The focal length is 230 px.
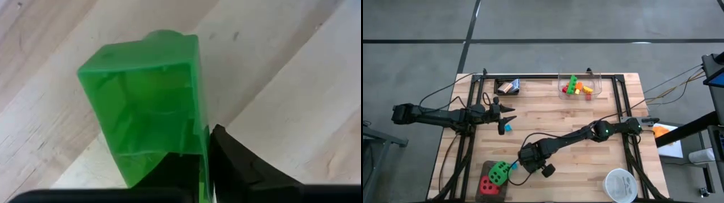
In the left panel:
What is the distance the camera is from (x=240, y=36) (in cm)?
10.9

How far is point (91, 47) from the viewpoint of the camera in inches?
4.36

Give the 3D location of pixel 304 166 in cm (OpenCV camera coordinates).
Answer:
(6.3, 3.3, 11.6)

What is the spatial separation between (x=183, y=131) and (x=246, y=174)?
3.2 cm

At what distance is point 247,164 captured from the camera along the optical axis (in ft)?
0.225

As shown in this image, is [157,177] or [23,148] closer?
[157,177]

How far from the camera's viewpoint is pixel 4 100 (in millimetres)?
115

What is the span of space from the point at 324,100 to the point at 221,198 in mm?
73

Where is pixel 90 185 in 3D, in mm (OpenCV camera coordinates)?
(-46, 43, 118)

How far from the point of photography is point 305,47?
4.32 inches

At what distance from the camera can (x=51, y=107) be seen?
4.54 inches

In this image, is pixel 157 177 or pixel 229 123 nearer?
pixel 157 177

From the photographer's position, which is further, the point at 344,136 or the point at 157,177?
the point at 344,136

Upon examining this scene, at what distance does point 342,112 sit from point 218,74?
0.212 ft

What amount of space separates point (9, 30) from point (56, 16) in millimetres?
24

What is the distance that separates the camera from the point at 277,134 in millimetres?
114

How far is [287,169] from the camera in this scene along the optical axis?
0.117 m

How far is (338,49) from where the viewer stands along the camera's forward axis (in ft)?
0.359

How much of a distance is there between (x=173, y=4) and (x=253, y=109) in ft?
0.206

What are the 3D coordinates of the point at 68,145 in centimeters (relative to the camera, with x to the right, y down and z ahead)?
(-5.7, 2.2, 11.9)

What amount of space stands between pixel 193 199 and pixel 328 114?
8.9 centimetres
